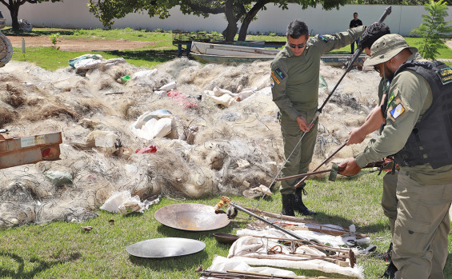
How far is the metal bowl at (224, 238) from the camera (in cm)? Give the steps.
Edge pixels: (212, 234), (239, 238)
True size ≈ 26.1 cm
Size in pixels = √((239 - 212)² + (238 - 234)²) = 27 px
Focal length ≈ 460 px
Distance = focal length × true size / size in pixels = 460 × 26.1 / 27 = 444.7 cm
